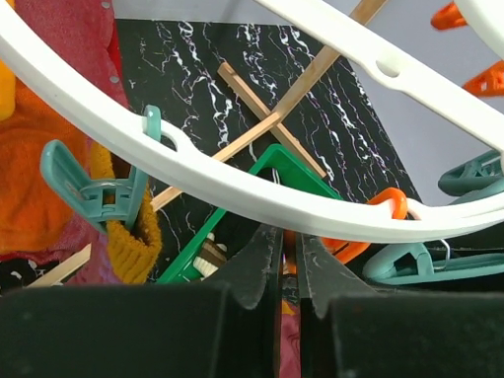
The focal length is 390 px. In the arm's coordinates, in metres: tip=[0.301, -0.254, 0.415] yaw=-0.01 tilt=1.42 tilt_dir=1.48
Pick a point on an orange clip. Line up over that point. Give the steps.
Orange clip: pixel (345, 250)
Where the gripper would land: (128, 339)
Gap right in the picture: about 0.020 m
Gap up in the picture: about -0.008 m (as if seen from straight overhead; perspective puts the point's pixel above the landing spot)
Picture right, in the arm's axes = (cos(yaw), sin(yaw)) = (cos(-0.01), sin(-0.01)) = (1.000, -0.010)
Picture up, in the arm's axes = (-sin(yaw), cos(yaw)) = (0.010, 1.000)
Move = gap right * picture right + gap up * picture up = 0.020 * (1.000, -0.010) + (-0.008) * (0.010, 1.000) = (0.020, -0.008) m
Goal = tip + move = (0.301, -0.254) + (0.020, -0.008) = (0.321, -0.262) m
Distance to move = sqrt(0.020^2 + (-0.008)^2) = 0.022 m
Already lined up (within 0.02 m)? 0.022 >= 0.02, so no
